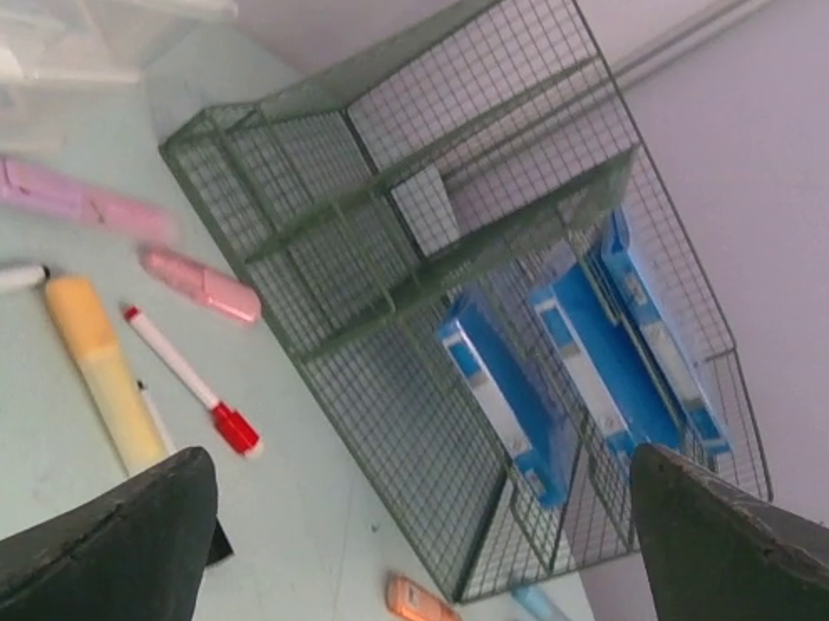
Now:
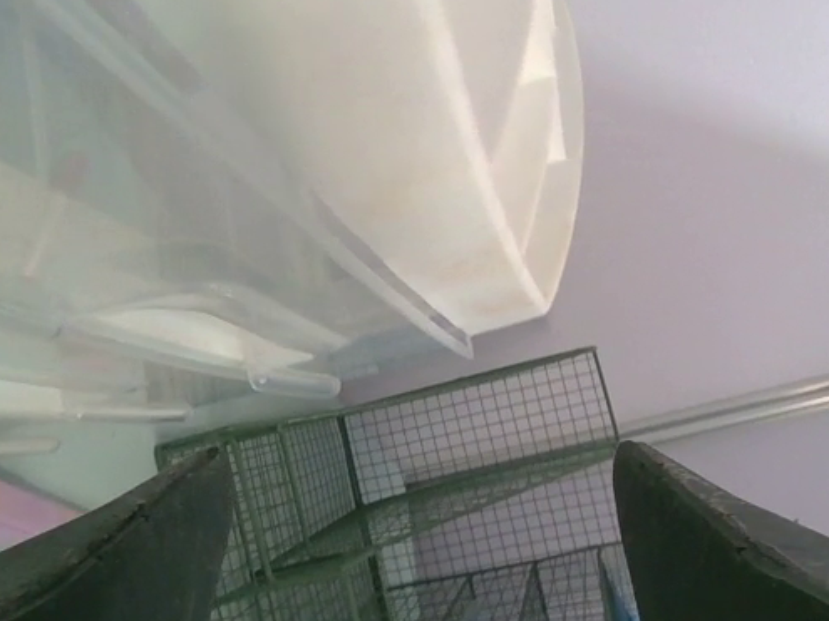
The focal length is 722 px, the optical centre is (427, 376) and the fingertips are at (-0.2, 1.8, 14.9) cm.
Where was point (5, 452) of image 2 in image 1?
[24, 147]
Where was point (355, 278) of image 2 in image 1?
out of view
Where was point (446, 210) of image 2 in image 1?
out of view
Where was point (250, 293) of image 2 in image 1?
out of view
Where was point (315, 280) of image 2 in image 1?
out of view
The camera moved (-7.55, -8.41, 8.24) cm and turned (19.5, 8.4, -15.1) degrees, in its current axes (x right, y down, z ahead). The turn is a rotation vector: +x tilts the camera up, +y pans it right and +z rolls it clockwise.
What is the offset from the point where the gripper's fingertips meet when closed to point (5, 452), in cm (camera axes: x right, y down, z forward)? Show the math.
Same point in image 1: (24, 147)
Lens distortion: small
Corrected for the turn = (24, 147) rotated by (-19.5, -8.4, 15.1) degrees = (-45, 278)
Shift in y = 278 - 452 = -174 px
Pixels from centre = 278 - 376 = -98 px
Depth = (focal length · move down - pixels from centre · move ahead) / shift = (722 · (-8.41) - (-98) · 8.24) / (-174) = (-6072.02 - (-807.52)) / (-174) = -5264.5 / (-174) = 30.3 cm
Right of the camera ≈ -17.9 cm
Down from the camera ≈ 3.2 cm
Offset = (right, down, depth) - fingertips = (-17.9, 3.2, 30.3) - (-0.2, 1.8, 14.9) = (-17.7, 1.4, 15.4) cm
Between the fingers? no
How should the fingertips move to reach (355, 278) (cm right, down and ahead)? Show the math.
Same point in image 1: out of view, so can't triangulate
Depth by eye ≈ 16.9 cm
Right of the camera = (x - centre x) · depth / focal length = (355 - 427) · 16.9 / 722 = -1.7 cm
Down from the camera = (y - centre y) · depth / focal length = (278 - 376) · 16.9 / 722 = -2.3 cm
Offset = (right, down, depth) - fingertips = (-1.7, -2.3, 16.9) - (-0.2, 1.8, 14.9) = (-1.5, -4.1, 2.0) cm
Between the fingers? no
